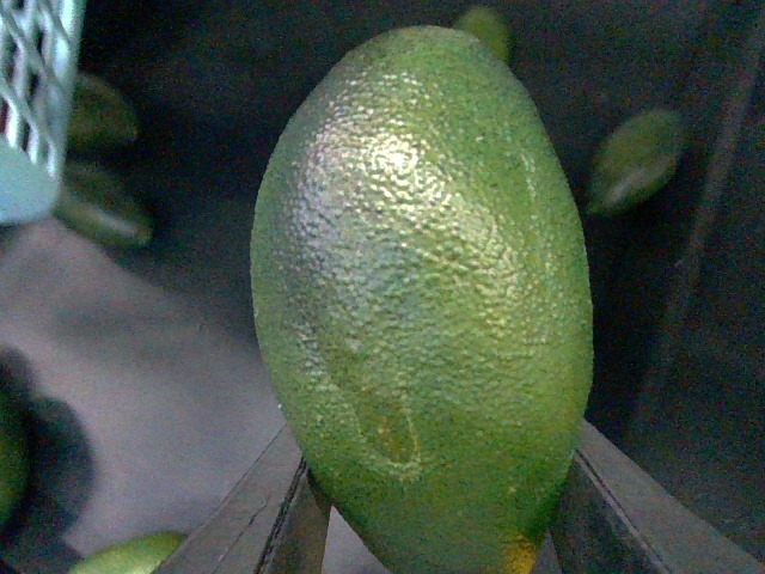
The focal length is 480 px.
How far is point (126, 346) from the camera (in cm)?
34.9
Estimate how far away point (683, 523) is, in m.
0.063
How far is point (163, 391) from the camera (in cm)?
33.5
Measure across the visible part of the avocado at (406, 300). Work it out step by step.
Physical size ≈ 5.0 cm
Endpoints: (254, 300), (591, 300)
Size in pixels = 591 - 254 = 337 px
